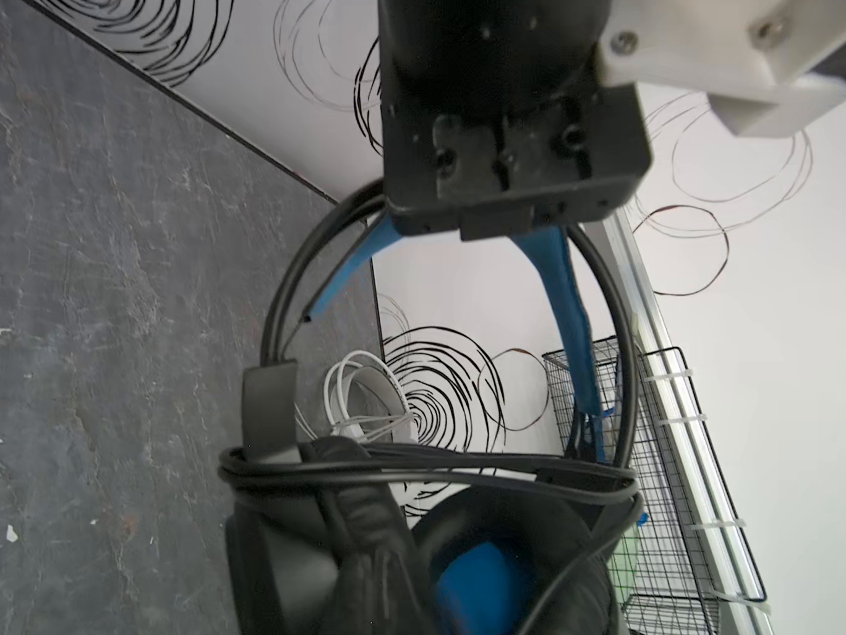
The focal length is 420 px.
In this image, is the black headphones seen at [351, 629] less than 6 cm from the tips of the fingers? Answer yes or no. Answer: yes
